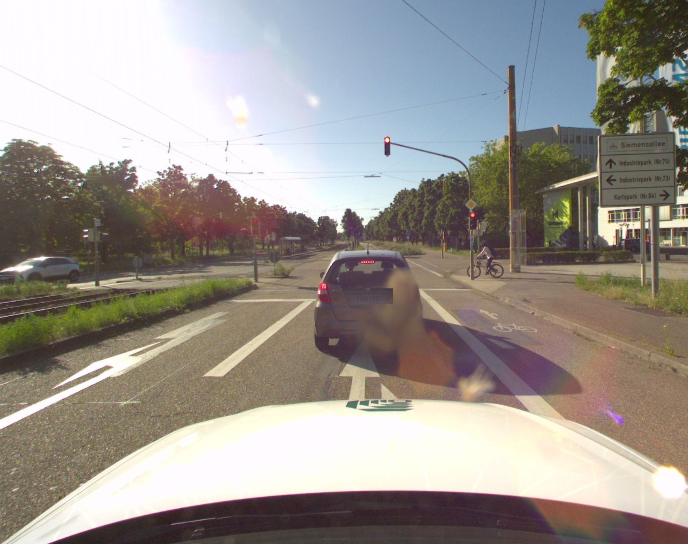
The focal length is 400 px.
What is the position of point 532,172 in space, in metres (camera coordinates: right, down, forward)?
(26.35, -13.66, 53.39)

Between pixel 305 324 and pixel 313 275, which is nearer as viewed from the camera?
pixel 305 324

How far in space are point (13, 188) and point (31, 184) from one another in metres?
1.31

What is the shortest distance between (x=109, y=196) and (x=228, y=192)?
29689 millimetres

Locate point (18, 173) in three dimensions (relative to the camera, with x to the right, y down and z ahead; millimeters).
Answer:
(-30007, -9130, 39267)

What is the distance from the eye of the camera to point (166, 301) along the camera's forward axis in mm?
10468

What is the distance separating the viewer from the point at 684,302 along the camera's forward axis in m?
8.51

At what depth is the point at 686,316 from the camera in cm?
765

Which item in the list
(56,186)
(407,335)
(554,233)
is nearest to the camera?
(407,335)

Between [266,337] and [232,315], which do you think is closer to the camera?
[266,337]

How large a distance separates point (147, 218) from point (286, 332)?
4672cm

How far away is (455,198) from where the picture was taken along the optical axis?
53250 mm

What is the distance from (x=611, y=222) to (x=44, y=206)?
86030 millimetres

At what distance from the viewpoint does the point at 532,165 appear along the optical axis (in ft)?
170

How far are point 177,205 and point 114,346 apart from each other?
53083 mm

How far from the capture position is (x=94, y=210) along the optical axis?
42.9 m

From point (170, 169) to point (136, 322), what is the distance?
182 feet

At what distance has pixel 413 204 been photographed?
78103mm

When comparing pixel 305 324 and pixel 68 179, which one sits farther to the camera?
pixel 68 179

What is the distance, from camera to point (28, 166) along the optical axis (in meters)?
41.3

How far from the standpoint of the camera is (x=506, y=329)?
24.1 feet

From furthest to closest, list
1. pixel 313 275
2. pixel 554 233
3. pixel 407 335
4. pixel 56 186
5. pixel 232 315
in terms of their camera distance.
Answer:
1. pixel 554 233
2. pixel 56 186
3. pixel 313 275
4. pixel 232 315
5. pixel 407 335

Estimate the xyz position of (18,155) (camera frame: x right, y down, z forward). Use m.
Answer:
(-30.02, -10.78, 39.20)
